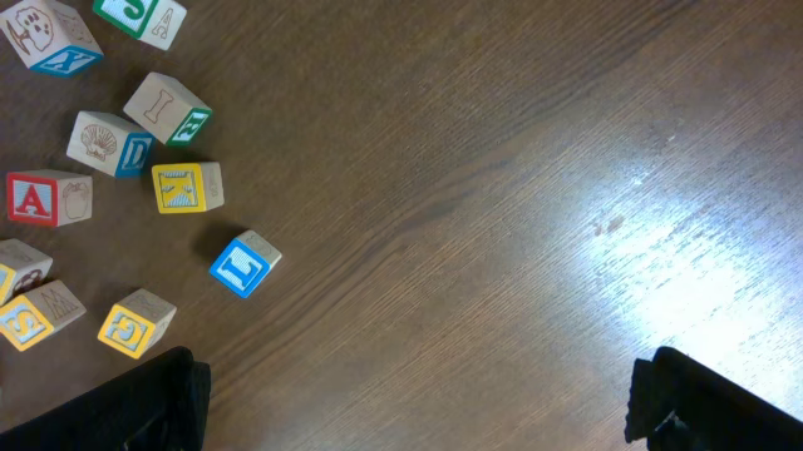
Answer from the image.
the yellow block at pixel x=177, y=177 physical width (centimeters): 3.0
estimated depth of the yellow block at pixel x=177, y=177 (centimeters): 25.4
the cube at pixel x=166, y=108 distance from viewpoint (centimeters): 24.5
